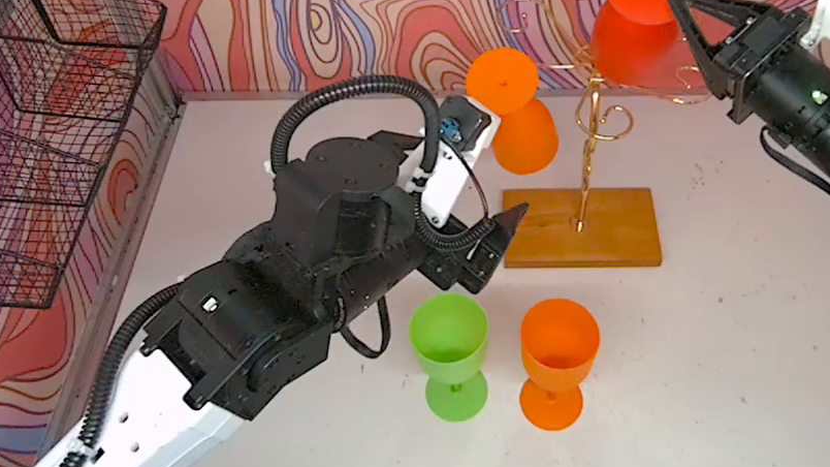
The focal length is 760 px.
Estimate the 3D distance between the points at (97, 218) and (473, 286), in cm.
71.7
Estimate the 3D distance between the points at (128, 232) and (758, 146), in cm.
93.2
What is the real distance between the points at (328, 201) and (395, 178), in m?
0.046
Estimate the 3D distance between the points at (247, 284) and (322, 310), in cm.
4.8
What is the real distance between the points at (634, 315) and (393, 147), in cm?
51.6
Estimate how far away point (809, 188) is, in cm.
53.2
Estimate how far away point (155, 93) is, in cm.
122.3
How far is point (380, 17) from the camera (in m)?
1.174
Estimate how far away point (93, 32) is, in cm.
102.6
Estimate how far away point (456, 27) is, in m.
1.188
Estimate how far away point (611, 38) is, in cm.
72.4
